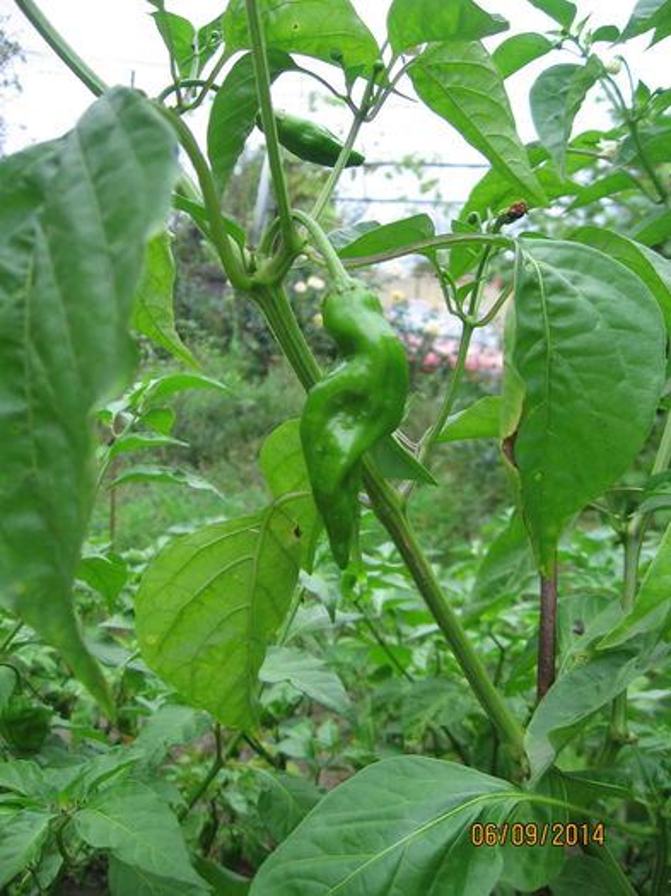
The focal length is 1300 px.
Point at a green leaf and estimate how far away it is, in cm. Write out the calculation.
Pixel: (581, 379)
Endpoints: (550, 574), (591, 250)
Size in the image = sqrt((591 - 550)^2 + (574 - 250)^2) = 327 px
Real size ≈ 9.0 cm
Depth = focal length * real size / size in the image = 1300 * 9.0 / 327 = 35.8 cm
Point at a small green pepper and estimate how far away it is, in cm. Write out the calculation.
Pixel: (352, 405)
Endpoints: (338, 565), (366, 285)
Size in the image = sqrt((366 - 338)^2 + (565 - 285)^2) = 281 px
Real size ≈ 7.6 cm
Depth = focal length * real size / size in the image = 1300 * 7.6 / 281 = 35.2 cm
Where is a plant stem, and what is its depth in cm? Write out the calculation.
Pixel: (400, 529)
Endpoints: (263, 287), (523, 762)
Size in the image = sqrt((523 - 263)^2 + (762 - 287)^2) = 542 px
Real size ≈ 17.1 cm
Depth = focal length * real size / size in the image = 1300 * 17.1 / 542 = 41.0 cm
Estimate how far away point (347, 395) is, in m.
0.35
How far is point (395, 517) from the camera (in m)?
0.41
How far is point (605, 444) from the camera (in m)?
0.35
